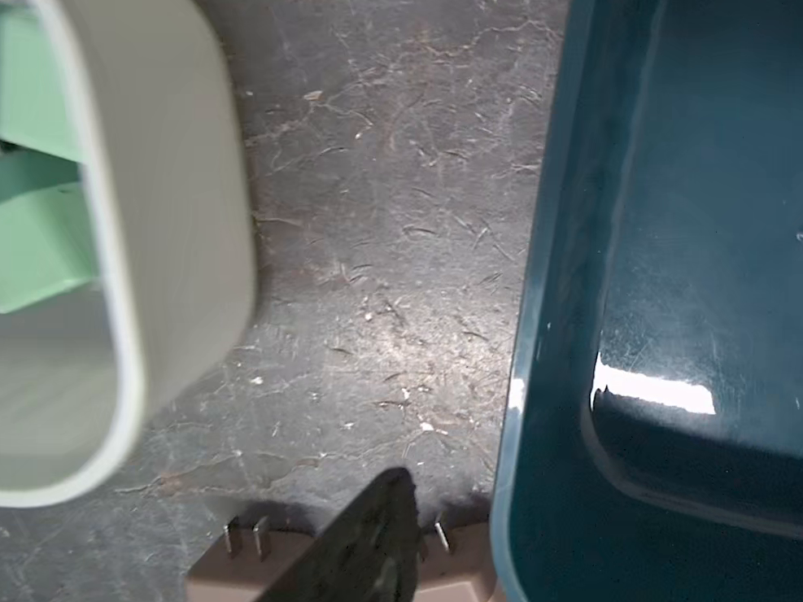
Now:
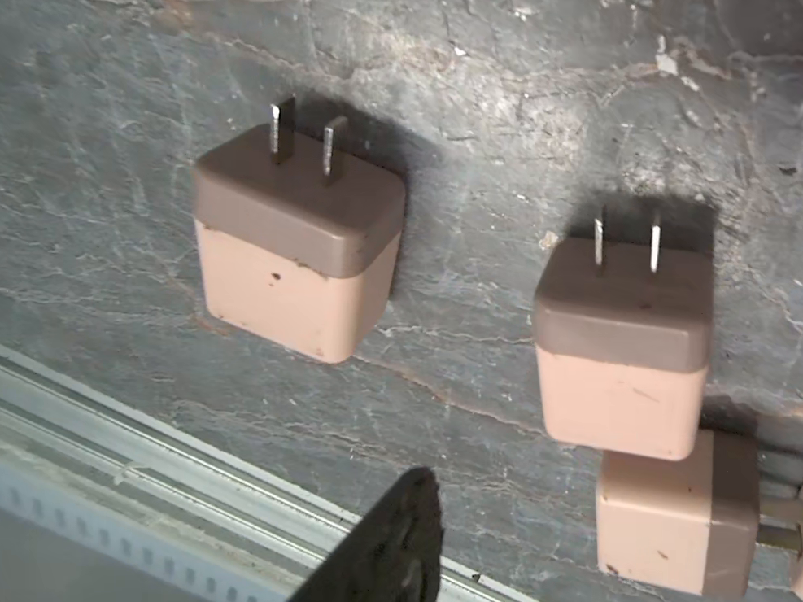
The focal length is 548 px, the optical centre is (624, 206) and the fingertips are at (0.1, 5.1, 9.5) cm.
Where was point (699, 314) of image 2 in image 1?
[475, 569]
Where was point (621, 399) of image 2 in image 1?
out of view
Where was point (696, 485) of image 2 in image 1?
out of view
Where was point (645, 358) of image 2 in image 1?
out of view
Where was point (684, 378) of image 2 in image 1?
out of view
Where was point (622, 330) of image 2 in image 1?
[432, 594]
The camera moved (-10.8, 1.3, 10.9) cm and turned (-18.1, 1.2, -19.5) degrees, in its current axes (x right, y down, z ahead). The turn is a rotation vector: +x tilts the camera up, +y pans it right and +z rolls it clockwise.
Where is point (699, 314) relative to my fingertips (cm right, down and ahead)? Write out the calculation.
In image 1: (475, 569)
Lens distortion: small
With the camera's turn undone = (475, 569) rotated by (18.1, -1.2, 19.5) degrees = (409, 301)
Disparity in x = 409 − 699 = -290 px
Pixels from centre = 409 − 624 = -215 px
Depth = (focal length × move right − pixels from centre × move ahead) ÷ disparity = (548 × (-10.8) − (-215) × 10.9) ÷ (-290) = (-5918.4 − (-2343.5)) ÷ (-290) = -3574.9 ÷ (-290) = 12.3 cm
Right of the camera = (x − centre x) × depth ÷ focal length = (699 − 624) × 12.3 ÷ 548 = 1.7 cm
Down from the camera = (y − centre y) × depth ÷ focal length = (314 − 206) × 12.3 ÷ 548 = 2.4 cm
From the fingertips = (right, down, depth) − fingertips = (1.7, 2.4, 12.3) − (0.1, 5.1, 9.5) = (1.6, -2.7, 2.8) cm
Would the fingertips close on that exact spot? no
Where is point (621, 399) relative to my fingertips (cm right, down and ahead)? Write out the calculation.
In image 1: out of view, so can't triangulate
Estimated depth ≈ 13.2 cm
Right of the camera ≈ -0.1 cm
Down from the camera ≈ 4.3 cm
From the fingertips = (right, down, depth) − fingertips = (-0.1, 4.3, 13.2) − (0.1, 5.1, 9.5) = (-0.2, -0.8, 3.7) cm
Would the fingertips close on that exact spot? no
